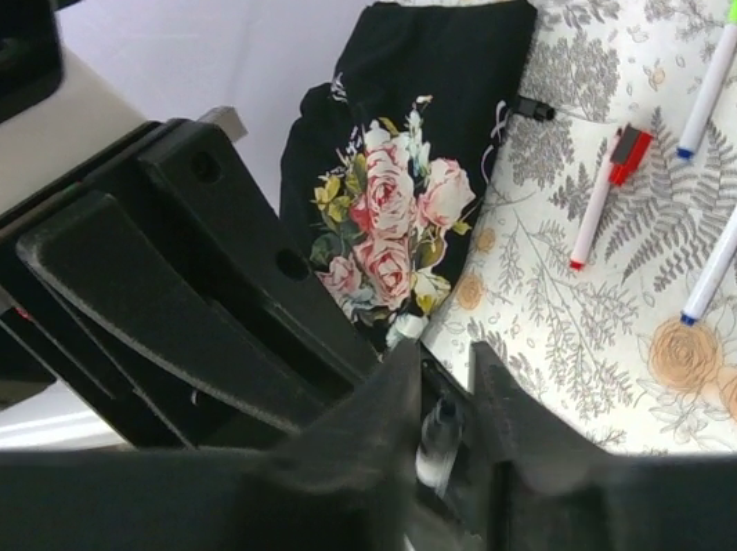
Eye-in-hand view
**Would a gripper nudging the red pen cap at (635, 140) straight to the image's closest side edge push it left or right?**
right

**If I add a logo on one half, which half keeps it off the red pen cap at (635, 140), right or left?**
left

